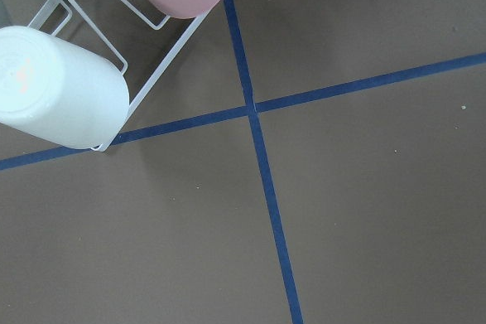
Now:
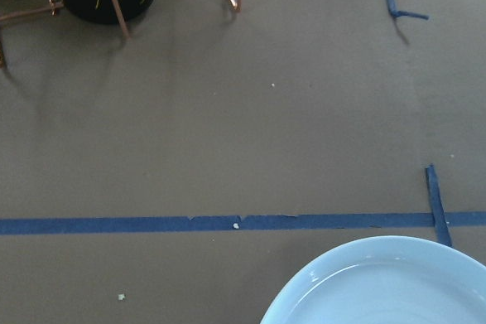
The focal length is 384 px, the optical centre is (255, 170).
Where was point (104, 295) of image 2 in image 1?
[450, 108]
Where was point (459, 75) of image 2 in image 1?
out of view
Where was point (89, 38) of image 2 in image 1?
out of view
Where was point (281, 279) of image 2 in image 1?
out of view
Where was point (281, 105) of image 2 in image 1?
out of view
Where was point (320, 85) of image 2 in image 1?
out of view
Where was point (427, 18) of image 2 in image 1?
out of view
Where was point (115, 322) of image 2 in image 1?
[461, 121]
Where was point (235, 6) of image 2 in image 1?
out of view
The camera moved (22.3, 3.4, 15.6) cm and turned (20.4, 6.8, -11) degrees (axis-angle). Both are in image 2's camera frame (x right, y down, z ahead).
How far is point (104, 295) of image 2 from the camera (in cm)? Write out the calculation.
In image 1: (450, 108)
Lens distortion: small
Corrected for the turn = (450, 108) rotated by (-20.4, -6.8, 11) degrees = (394, 279)
Disparity in x = 394 − 104 = 290 px
Pixels from centre = 394 − 255 = 139 px
Depth = (focal length × move right − pixels from centre × move ahead) ÷ disparity = (384 × 22.3 − 139 × 15.6) ÷ 290 = (8563.2 − 2168.4) ÷ 290 = 6394.8 ÷ 290 = 22.1 cm
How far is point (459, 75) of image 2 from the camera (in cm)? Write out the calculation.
In image 1: out of view, so can't triangulate
Depth ≈ 30.7 cm
